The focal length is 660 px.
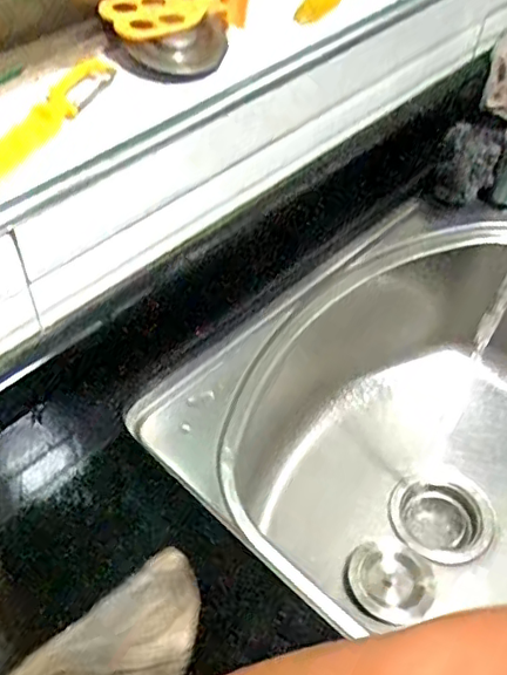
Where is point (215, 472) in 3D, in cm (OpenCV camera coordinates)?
(-3.0, 10.7, 51.2)

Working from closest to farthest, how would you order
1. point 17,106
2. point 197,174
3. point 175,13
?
point 17,106
point 175,13
point 197,174

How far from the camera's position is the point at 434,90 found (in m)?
0.690

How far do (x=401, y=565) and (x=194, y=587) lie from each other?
31.7cm

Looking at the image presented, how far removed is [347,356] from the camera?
957mm

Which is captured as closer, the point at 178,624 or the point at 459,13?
the point at 178,624

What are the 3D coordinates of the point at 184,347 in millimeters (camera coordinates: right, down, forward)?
(-59, 9, 559)

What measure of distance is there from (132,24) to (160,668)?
45.4 cm

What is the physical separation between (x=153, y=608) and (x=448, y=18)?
0.511 meters

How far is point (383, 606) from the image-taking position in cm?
62.3

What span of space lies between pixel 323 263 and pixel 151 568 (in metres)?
0.364

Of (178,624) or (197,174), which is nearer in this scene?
(178,624)

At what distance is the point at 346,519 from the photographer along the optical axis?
2.277 feet

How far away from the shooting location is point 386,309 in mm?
861

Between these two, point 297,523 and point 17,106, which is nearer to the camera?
point 17,106

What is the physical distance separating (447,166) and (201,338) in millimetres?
339

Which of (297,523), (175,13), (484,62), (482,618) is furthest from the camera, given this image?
(484,62)

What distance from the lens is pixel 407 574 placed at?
25.37 inches

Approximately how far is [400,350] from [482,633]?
26.63 inches

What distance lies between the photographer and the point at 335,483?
72.1cm

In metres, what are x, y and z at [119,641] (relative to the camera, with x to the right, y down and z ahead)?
(-0.083, 0.188, 0.387)

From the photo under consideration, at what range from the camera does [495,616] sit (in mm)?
266

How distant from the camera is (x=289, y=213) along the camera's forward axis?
2.134ft
